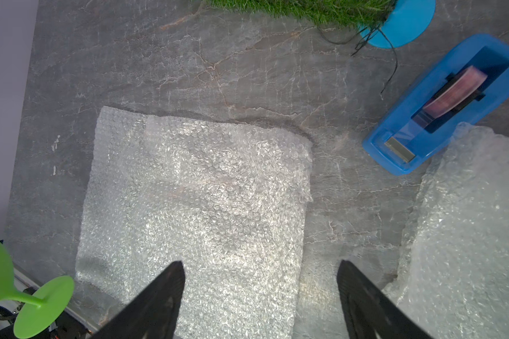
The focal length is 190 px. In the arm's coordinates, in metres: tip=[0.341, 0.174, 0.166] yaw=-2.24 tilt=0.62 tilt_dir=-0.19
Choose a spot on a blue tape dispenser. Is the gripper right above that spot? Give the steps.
Blue tape dispenser: at (457, 92)
Where the gripper would land: (298, 218)
Offset right in the image ≈ 0.132 m
Offset up in the image ≈ 0.108 m
Image right, in the arm's axes = (cos(yaw), sin(yaw)) = (cos(-2.24), sin(-2.24)) = (-0.620, -0.784)
Image up, in the arm's axes = (-sin(yaw), cos(yaw)) = (0.784, -0.620)
Move = offset right × image right + offset up × image up = 0.132 × (-0.620, -0.784) + 0.108 × (0.784, -0.620) = (0.003, -0.170) m
Target = tip + move = (0.341, 0.174) + (0.003, -0.170) = (0.344, 0.004) m
Length of the move = √(0.003² + (-0.170)²) = 0.170 m
Lined up (within 0.02 m)? 0.170 ≥ 0.02, so no
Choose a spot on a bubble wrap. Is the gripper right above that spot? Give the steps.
Bubble wrap: at (198, 194)
Where the gripper would land: (298, 218)
Offset right in the image ≈ -0.149 m
Offset up in the image ≈ 0.024 m
Image right, in the arm's axes = (cos(yaw), sin(yaw)) = (cos(-2.24), sin(-2.24)) = (-0.620, -0.784)
Image up, in the arm's axes = (-sin(yaw), cos(yaw)) = (0.784, -0.620)
Move = offset right × image right + offset up × image up = -0.149 × (-0.620, -0.784) + 0.024 × (0.784, -0.620) = (0.111, 0.102) m
Target = tip + move = (0.341, 0.174) + (0.111, 0.102) = (0.452, 0.276) m
Length of the move = √(0.111² + 0.102²) = 0.151 m
Lined up (within 0.02 m)? 0.151 ≥ 0.02, so no
